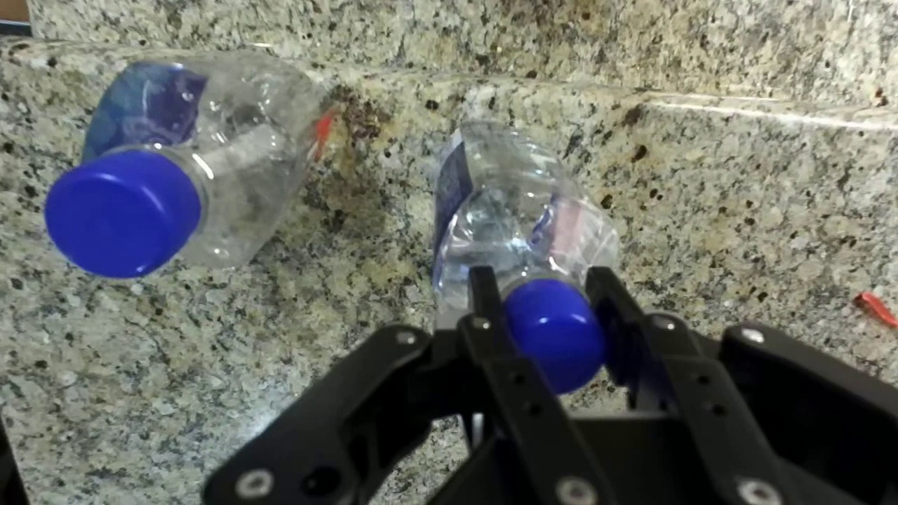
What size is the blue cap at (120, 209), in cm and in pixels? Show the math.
True span: about 2.9 cm
Edge pixels: (91, 160), (156, 268)
Apparent span = sqrt((156 - 91)^2 + (268 - 160)^2) = 126 px
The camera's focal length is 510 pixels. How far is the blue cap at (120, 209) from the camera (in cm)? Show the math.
Distance from the camera = focal length * true span / apparent span = 510 * 2.9 / 126 = 11.7 cm
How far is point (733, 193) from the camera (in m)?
0.335
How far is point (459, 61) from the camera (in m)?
0.397
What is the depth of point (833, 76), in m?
0.428
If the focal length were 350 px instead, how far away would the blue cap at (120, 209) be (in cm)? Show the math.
Distance from the camera = focal length * true span / apparent span = 350 * 2.9 / 126 = 8.1 cm
